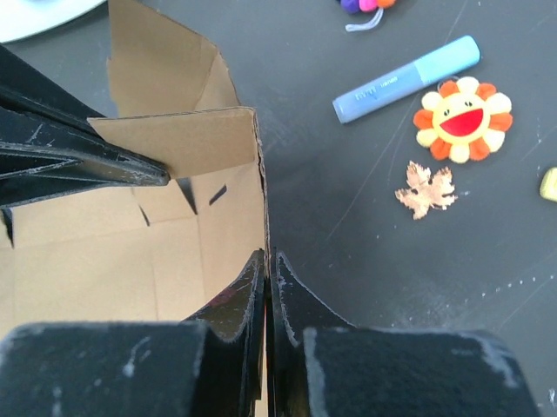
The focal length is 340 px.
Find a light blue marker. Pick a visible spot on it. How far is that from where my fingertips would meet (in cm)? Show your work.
Where the fingertips would meet: pixel (269, 257), depth ≈ 14.9 cm
Light blue marker: pixel (459, 54), depth ≈ 26.5 cm
Forward = object depth - fingertip depth = 26.5 - 14.9 = 11.6 cm
Right of the fingertips ≈ 14.6 cm
Down from the fingertips ≈ -14.4 cm
Distance = √(forward² + right² + down²) = √(11.6² + 14.6² + (-14.4)²) = 23.6 cm
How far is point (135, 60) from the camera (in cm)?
20.9
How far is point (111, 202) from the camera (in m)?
0.353
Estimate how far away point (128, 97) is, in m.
0.227
